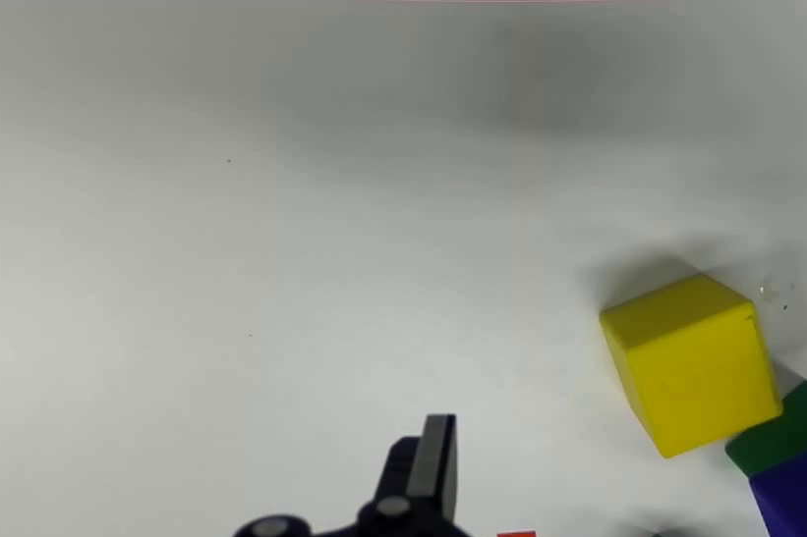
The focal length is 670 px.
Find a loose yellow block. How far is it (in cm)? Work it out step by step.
Pixel: (704, 377)
Opposite edges: (666, 287), (721, 438)
Size in the image = √((721 − 666)² + (438 − 287)²) = 161 px
True size ≈ 6.5 cm
Distance = focal length × true size ÷ size in the image = 670 × 6.5 ÷ 161 = 27.0 cm
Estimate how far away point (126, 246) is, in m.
0.270
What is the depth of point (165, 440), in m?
0.296
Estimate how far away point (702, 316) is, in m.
0.247
